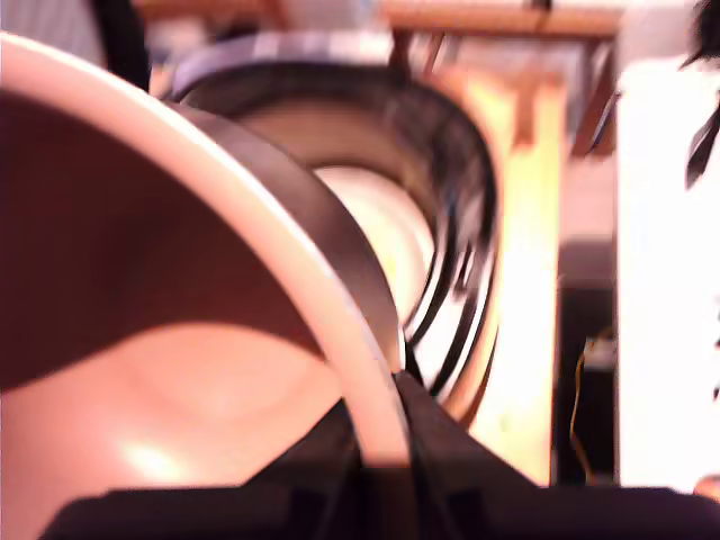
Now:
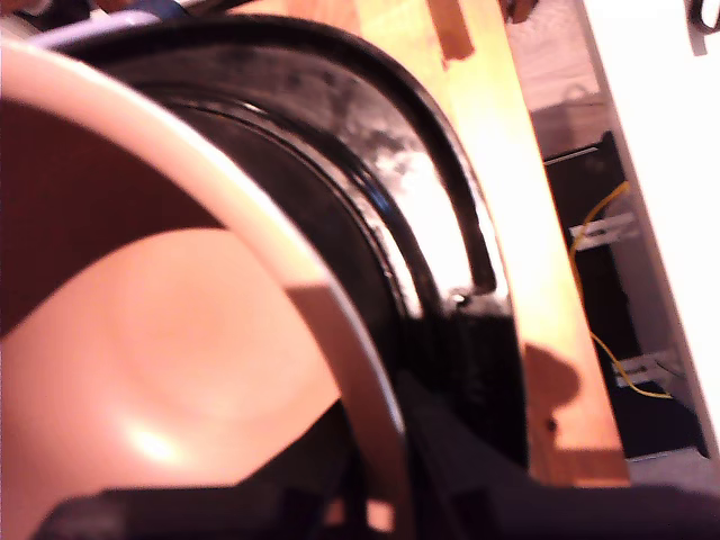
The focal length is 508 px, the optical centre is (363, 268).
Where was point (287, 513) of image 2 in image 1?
on the gripper
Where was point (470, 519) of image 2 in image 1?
on the gripper
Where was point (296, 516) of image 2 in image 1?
on the gripper
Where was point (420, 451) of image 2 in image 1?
on the gripper
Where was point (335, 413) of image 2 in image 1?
on the gripper
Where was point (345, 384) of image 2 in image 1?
moved
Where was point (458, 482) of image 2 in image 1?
on the gripper
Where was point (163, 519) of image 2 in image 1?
on the gripper
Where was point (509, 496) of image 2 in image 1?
on the gripper
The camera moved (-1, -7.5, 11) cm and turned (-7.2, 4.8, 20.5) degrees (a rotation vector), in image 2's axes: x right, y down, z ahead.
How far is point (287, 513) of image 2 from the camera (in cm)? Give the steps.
Match in image 1: it moves with the camera, so can't triangulate
Depth by eye ~ 6.2 cm
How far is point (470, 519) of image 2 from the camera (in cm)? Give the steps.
Match in image 1: it moves with the camera, so can't triangulate
Depth by eye ~ 6.4 cm
